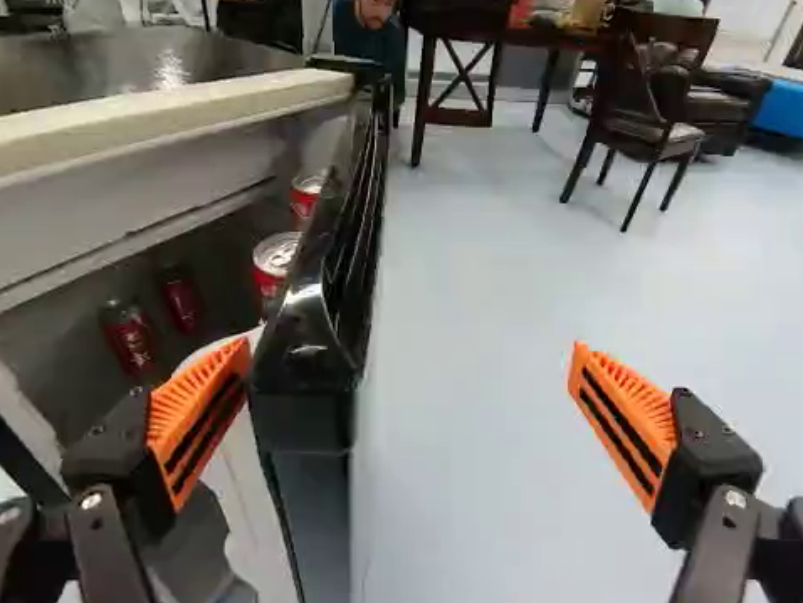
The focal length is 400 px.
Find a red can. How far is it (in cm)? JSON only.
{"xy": [125, 326], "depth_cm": 52.6}
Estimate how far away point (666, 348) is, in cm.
132.5
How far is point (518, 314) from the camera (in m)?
1.396
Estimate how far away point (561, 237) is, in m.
1.870
